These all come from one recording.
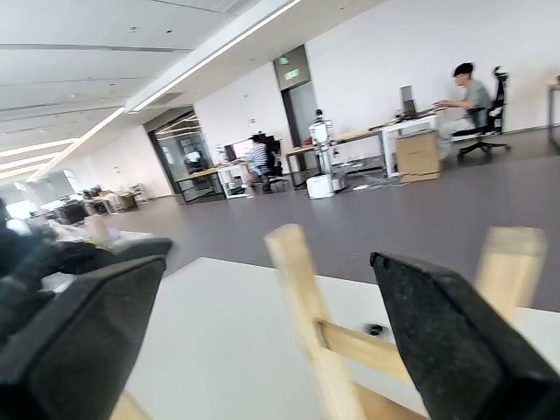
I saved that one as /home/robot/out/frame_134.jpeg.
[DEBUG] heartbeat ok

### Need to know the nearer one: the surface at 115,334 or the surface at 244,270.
The surface at 115,334.

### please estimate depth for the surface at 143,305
0.086 m.

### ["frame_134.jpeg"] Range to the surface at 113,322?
0.069 m.

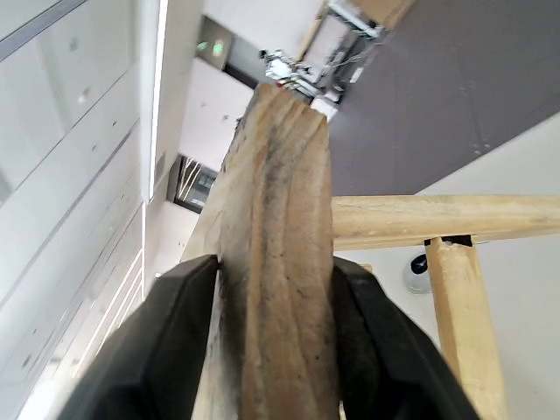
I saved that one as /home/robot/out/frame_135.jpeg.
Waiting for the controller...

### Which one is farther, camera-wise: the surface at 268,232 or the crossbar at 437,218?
The crossbar at 437,218.

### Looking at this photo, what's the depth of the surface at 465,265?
0.131 m.

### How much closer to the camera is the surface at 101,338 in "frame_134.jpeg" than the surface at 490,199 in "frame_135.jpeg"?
0.074 m.

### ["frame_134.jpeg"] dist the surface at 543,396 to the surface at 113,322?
0.092 m.

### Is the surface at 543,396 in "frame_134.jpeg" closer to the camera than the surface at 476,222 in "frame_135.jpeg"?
Yes.

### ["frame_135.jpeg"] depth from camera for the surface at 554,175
0.252 m.

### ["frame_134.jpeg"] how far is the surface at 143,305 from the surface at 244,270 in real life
0.615 m.

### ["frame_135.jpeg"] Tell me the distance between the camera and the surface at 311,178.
0.089 m.

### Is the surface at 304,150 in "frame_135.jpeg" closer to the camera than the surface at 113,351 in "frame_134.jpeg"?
No.

